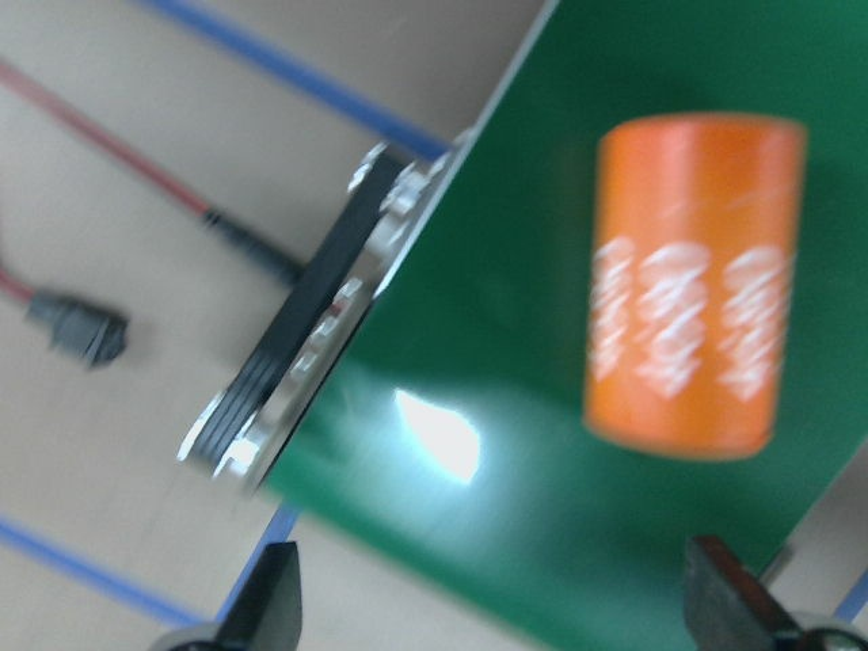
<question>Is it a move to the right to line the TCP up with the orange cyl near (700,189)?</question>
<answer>Yes</answer>
